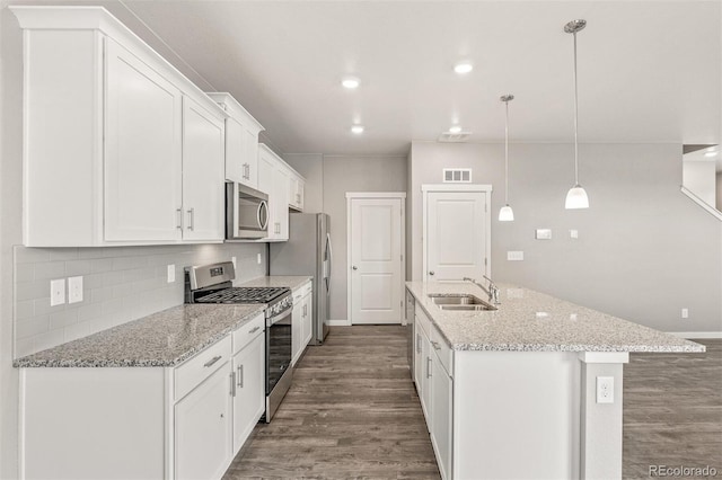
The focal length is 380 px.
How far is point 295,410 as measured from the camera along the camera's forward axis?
305 cm

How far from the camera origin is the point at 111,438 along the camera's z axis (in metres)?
1.53

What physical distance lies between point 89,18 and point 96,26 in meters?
0.04

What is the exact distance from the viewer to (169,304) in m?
2.63

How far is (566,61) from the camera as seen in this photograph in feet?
9.05

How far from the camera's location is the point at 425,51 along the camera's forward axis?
8.48 feet

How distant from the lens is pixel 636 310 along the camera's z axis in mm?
5191

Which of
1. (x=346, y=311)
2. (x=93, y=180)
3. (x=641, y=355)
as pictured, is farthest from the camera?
(x=346, y=311)

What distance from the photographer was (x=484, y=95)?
11.2 feet

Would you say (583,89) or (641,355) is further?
(641,355)

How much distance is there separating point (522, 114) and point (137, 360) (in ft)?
13.1

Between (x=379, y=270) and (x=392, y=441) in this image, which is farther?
(x=379, y=270)

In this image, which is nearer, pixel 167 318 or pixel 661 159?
pixel 167 318

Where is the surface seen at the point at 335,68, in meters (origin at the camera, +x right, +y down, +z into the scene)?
(-0.19, -1.30, 2.85)

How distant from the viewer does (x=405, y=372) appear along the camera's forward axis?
153 inches

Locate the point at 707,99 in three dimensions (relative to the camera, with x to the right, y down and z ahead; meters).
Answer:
(3.26, -1.32, 3.56)

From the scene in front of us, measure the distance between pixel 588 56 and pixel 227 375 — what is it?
126 inches

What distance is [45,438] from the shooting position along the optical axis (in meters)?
1.52

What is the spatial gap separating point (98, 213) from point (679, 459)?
3.55 metres

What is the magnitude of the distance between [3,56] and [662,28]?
3444 millimetres

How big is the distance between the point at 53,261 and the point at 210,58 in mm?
1729

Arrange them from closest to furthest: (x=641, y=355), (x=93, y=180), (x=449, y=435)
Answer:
(x=93, y=180), (x=449, y=435), (x=641, y=355)

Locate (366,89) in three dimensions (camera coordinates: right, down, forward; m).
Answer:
(0.04, -1.29, 3.26)
